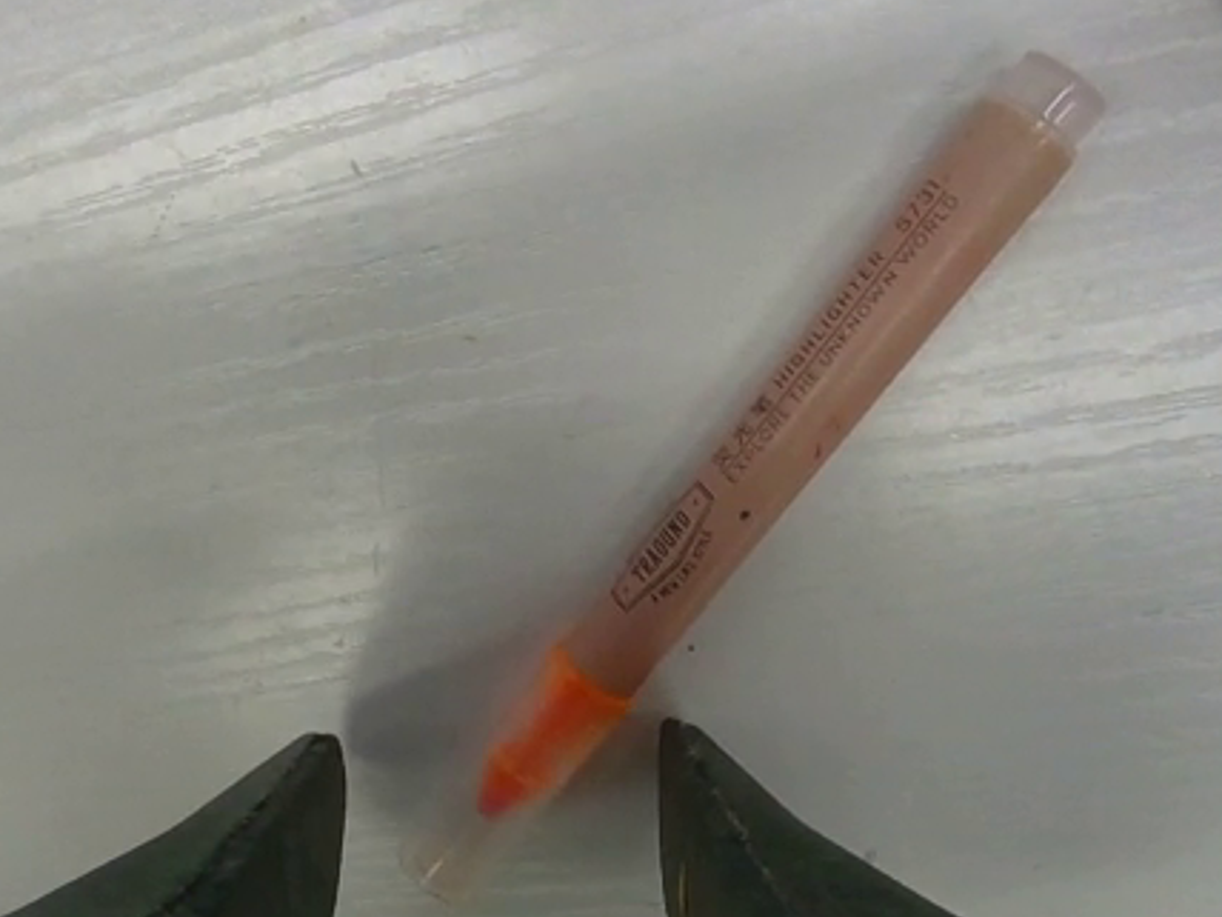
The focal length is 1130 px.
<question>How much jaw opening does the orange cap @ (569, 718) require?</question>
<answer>0.01 metres</answer>
